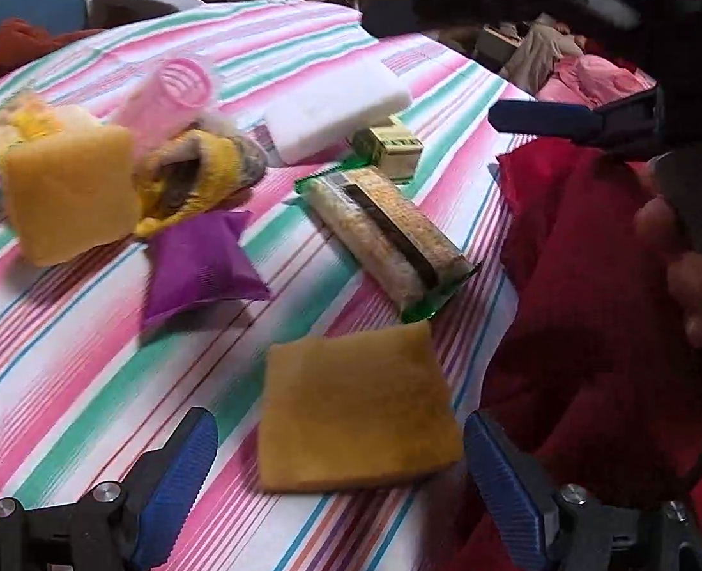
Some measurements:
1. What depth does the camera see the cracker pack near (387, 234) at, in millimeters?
Roughly 208 millimeters.
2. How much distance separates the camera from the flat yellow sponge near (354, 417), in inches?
Roughly 5.3 inches.
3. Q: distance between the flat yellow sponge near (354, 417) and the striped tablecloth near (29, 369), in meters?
Roughly 0.150 meters.
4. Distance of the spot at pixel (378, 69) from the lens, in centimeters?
Roughly 25.7 centimeters.
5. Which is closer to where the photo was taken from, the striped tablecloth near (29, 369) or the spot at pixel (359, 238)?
The striped tablecloth near (29, 369).
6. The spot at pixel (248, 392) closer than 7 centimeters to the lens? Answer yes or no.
No.
